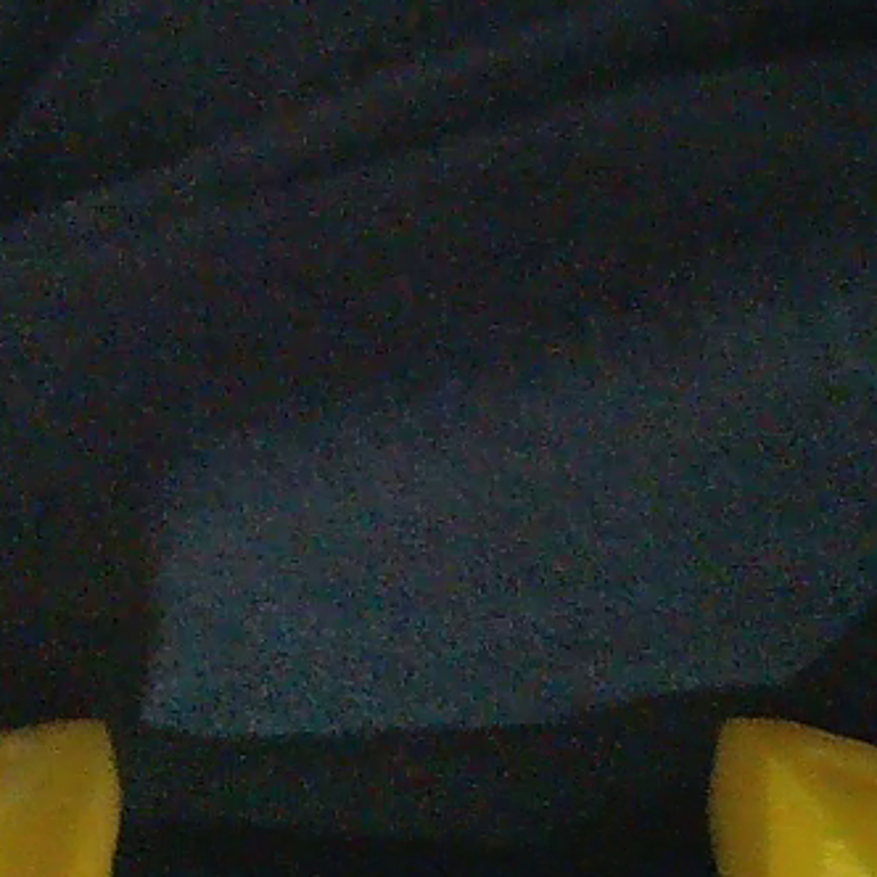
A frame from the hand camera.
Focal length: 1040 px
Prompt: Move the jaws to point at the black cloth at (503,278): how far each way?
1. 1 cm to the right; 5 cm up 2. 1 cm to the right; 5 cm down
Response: 1

